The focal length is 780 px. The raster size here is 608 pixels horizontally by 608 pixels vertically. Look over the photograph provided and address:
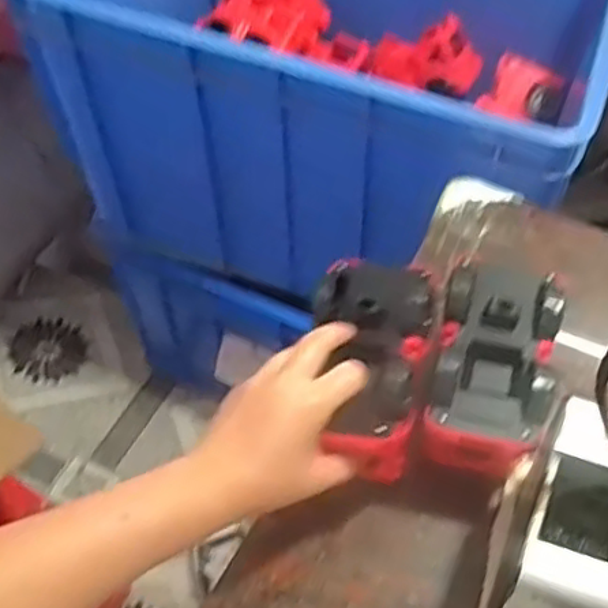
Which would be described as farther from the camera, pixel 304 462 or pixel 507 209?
pixel 507 209

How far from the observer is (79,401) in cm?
142.2

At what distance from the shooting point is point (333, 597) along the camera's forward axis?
525 mm

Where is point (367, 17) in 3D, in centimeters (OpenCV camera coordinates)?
(10.6, -43.3, 127.6)

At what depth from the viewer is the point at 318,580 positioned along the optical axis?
1.754ft

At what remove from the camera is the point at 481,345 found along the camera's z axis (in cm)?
54.8

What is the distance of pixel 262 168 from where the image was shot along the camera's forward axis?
91.2cm

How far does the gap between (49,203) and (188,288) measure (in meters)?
0.443

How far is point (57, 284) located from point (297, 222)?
31.03 inches

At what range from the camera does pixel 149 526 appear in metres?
0.427

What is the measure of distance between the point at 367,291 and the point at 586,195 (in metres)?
1.306

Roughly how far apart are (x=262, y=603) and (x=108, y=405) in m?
0.982

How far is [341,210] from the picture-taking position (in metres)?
0.907

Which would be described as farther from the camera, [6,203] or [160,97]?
[6,203]

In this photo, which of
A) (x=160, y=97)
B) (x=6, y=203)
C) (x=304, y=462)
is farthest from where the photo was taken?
(x=6, y=203)

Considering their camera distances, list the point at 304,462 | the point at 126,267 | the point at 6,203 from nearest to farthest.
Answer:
the point at 304,462
the point at 126,267
the point at 6,203

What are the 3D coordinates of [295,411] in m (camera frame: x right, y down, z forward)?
(-0.004, 0.067, 0.477)

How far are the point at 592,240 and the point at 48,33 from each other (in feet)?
1.909

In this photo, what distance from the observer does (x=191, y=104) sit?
869 mm

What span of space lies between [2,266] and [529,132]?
1.057 meters

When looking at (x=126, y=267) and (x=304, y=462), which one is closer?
(x=304, y=462)

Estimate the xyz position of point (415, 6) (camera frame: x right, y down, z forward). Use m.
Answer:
(0.174, -0.439, 1.238)

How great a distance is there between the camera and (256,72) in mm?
818
